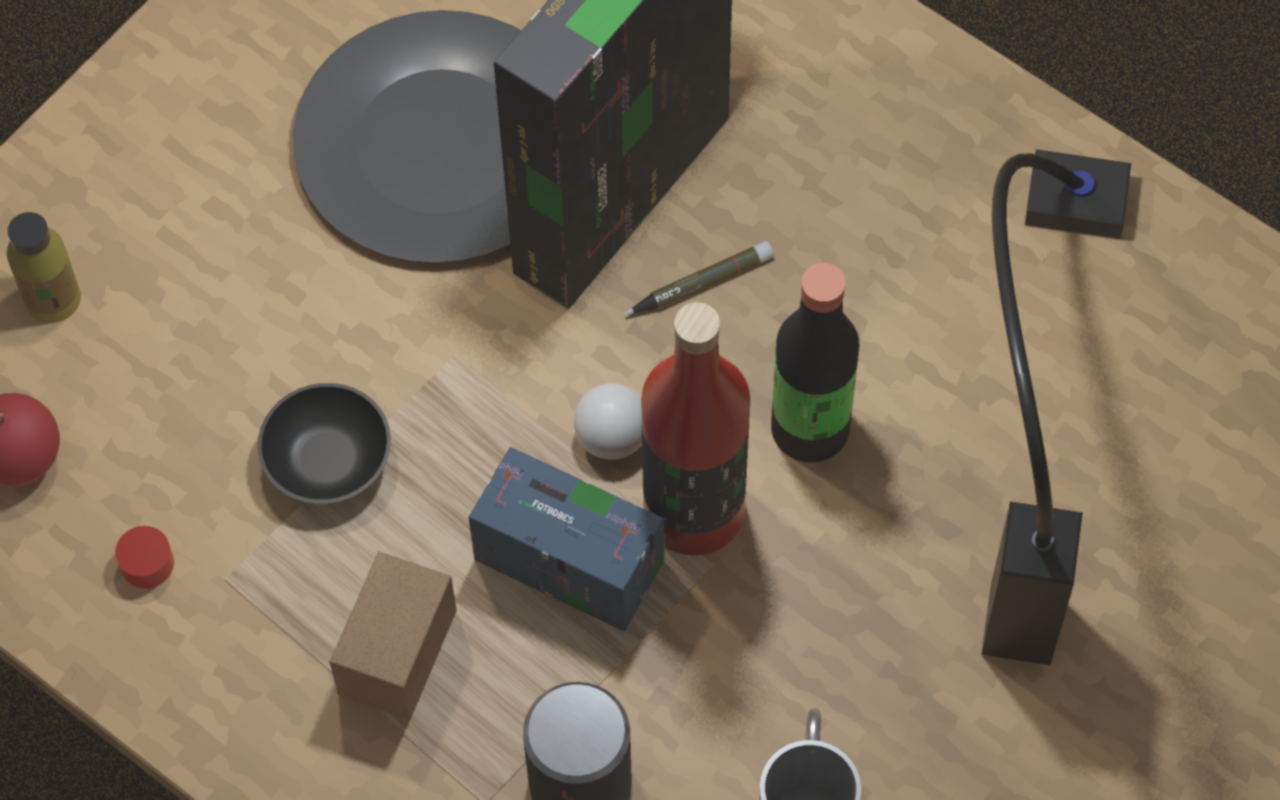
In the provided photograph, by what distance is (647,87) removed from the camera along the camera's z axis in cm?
233.7

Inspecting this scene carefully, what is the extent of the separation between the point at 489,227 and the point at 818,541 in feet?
1.185

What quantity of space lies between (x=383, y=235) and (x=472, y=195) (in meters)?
0.079

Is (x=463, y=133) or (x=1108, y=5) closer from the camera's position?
(x=463, y=133)

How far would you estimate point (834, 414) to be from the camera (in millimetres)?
2344

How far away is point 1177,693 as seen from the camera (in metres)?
2.327

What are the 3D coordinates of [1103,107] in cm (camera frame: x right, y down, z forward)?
(48.2, -30.4, 333.9)

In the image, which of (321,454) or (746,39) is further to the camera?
(746,39)

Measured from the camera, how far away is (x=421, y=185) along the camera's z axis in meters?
2.514

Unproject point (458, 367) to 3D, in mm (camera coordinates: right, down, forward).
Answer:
(-138, -25, 2447)

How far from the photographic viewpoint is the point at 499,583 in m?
2.368

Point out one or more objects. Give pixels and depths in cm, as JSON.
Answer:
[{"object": "cylinder", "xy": [144, 557], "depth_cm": 235.5}]

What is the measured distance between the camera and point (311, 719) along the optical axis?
2.324 m

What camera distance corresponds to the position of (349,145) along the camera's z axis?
2.529 meters

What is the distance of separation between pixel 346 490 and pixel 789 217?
411mm

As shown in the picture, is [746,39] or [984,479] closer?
[984,479]

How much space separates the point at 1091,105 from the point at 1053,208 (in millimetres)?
893

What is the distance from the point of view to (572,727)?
2203 millimetres
